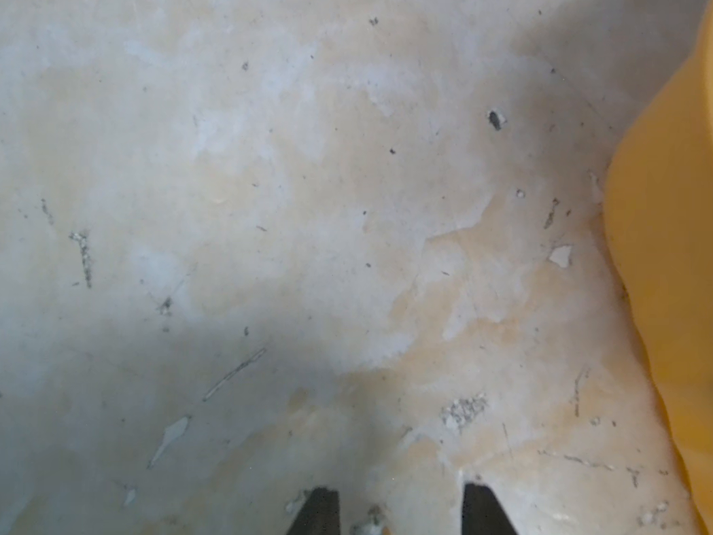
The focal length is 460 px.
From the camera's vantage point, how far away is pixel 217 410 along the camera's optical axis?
13.3 cm

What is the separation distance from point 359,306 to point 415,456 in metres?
0.042

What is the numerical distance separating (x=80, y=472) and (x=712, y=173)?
0.526 feet

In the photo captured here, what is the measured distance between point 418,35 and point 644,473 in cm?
14.3

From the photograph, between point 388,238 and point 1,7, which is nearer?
point 388,238

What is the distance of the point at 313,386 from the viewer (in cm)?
13.2

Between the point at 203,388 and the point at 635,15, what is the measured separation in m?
0.180

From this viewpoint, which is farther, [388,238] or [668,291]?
[388,238]

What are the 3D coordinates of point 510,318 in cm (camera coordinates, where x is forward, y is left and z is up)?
(13.0, -4.6, -1.4)

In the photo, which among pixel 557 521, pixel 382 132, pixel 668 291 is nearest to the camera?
pixel 668 291

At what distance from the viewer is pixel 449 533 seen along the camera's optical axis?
12.2cm

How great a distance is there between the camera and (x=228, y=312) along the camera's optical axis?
138 mm

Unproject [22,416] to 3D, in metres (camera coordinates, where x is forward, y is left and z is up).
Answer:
(0.137, 0.088, -0.037)

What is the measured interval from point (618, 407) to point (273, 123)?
5.15 inches

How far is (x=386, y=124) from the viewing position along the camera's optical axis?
0.472ft

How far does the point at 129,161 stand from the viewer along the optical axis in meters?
0.148

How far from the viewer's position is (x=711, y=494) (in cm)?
10.3

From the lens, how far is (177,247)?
142 millimetres

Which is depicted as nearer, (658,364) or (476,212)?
(658,364)

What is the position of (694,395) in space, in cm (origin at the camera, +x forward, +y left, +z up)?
(9.7, -7.9, -2.8)

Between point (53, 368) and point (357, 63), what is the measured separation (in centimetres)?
12.1

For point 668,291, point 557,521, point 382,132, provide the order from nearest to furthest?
point 668,291
point 557,521
point 382,132

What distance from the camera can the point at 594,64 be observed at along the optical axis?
14.2 centimetres
